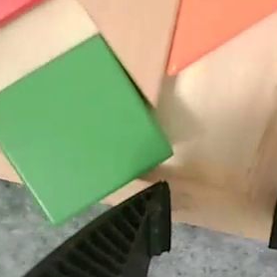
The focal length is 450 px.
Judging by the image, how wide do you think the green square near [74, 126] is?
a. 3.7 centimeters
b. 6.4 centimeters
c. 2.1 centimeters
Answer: a. 3.7 centimeters
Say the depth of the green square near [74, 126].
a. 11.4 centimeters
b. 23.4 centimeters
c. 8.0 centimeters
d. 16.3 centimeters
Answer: a. 11.4 centimeters
